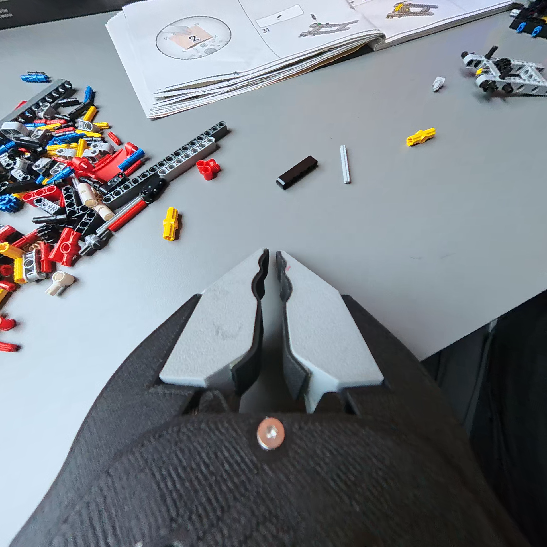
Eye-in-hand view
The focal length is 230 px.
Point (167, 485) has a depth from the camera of 4.3 cm.
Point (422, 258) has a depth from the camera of 16.1 cm.
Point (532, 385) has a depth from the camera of 19.3 cm.
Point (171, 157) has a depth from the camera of 18.6 cm.
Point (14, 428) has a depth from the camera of 12.2 cm.
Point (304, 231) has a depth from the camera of 16.9 cm.
